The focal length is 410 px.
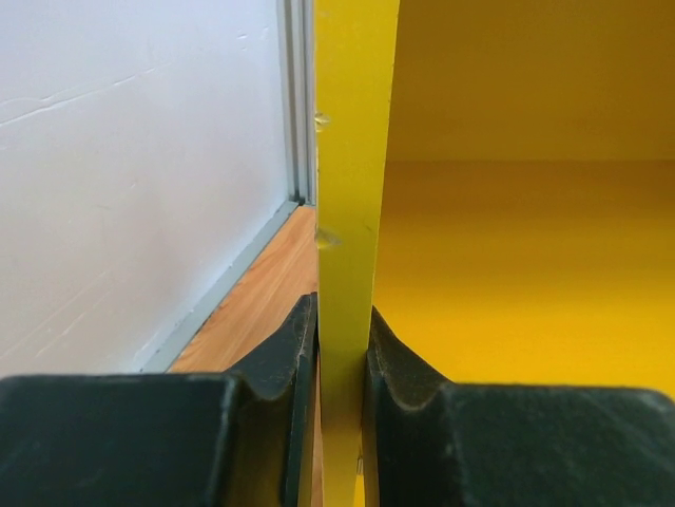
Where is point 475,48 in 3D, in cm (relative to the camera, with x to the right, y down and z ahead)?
(7.0, -11.2, 21.8)

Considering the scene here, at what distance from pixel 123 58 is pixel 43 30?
63 millimetres

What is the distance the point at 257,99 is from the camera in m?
0.51

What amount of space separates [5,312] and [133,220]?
119 mm

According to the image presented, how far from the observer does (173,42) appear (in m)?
0.35

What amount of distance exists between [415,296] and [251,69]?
0.40 m

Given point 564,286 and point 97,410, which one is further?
point 564,286

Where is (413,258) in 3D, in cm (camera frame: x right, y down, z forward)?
(3.6, 0.0, 21.1)

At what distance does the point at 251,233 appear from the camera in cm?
56.9

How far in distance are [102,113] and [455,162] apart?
0.843 feet

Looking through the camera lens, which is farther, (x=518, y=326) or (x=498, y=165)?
(x=498, y=165)

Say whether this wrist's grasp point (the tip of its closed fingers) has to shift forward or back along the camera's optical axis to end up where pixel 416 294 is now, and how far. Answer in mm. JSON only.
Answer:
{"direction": "forward", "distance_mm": 46}

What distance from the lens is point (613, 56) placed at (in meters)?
0.21

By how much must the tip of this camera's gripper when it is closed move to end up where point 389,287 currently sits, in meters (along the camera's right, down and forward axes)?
(0.023, -0.004, 0.048)

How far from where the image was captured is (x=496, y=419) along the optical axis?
0.105ft

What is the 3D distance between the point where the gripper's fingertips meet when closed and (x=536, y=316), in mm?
95

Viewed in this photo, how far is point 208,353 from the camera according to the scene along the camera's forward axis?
15.78 inches

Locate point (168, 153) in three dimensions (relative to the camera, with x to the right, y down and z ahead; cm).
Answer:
(-16.2, -9.6, 37.8)

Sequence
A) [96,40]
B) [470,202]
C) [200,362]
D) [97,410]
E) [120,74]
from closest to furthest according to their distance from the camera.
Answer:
[97,410] → [470,202] → [96,40] → [120,74] → [200,362]

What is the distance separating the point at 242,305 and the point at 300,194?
10.50 inches

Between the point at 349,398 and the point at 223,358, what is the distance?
31.7cm

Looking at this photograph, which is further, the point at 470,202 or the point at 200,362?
the point at 200,362

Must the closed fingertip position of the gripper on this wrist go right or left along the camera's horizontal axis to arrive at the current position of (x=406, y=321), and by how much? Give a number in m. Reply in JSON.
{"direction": "right", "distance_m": 0.029}

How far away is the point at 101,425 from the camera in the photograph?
0.03 metres

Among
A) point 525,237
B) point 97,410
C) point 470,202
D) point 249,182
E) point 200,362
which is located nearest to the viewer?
point 97,410

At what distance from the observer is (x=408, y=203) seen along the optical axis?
241 mm

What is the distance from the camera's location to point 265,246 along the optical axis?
1.818ft
